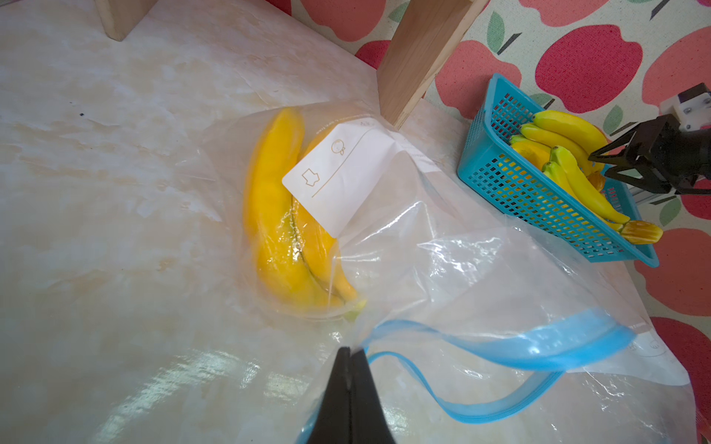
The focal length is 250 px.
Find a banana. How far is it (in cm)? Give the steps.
Location: (588, 195)
Endpoints: (551, 150), (617, 223)
Size in the image = √((617 − 551)² + (223 − 150)²) = 98 px
True size ≈ 15.5 cm
Distance = focal length × true size ÷ size in the image = 250 × 15.5 ÷ 98 = 39.5 cm
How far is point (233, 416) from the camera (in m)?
0.188
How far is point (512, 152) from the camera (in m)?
0.364
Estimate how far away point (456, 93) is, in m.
0.582
